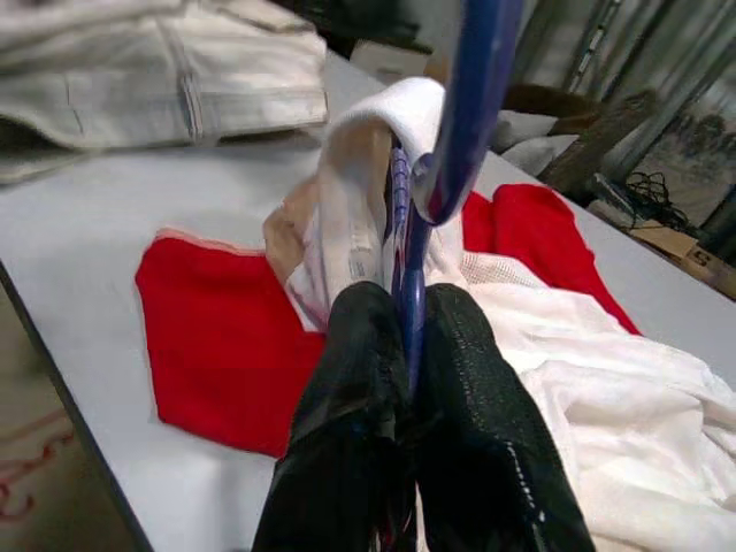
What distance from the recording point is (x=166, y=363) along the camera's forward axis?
230 mm

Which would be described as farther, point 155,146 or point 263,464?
point 155,146

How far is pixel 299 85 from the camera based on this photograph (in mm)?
479

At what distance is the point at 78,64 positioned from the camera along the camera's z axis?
13.96 inches

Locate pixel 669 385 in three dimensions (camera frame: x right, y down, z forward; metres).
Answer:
(0.191, 0.073, 0.294)

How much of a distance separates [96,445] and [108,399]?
2.1 cm

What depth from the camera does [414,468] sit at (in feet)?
0.22

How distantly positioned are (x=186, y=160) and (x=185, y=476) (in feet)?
0.94

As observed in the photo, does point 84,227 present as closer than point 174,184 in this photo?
Yes

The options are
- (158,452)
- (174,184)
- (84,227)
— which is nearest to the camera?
(158,452)

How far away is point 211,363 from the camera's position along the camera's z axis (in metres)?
0.24

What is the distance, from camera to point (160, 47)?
379 mm

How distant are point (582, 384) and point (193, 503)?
0.696ft

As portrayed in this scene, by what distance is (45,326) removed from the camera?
0.23 meters

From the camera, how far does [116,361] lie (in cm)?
22.5

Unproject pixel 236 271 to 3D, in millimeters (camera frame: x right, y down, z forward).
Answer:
(-82, 1, 296)

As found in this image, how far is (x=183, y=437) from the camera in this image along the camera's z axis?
20.7 centimetres

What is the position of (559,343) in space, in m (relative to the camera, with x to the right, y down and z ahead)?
(0.122, 0.046, 0.296)

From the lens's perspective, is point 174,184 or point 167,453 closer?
point 167,453

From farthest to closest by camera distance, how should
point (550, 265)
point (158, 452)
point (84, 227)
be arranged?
point (550, 265)
point (84, 227)
point (158, 452)

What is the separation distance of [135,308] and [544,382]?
230 millimetres

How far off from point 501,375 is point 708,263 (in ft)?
5.08

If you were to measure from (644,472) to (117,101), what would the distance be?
44.3 centimetres
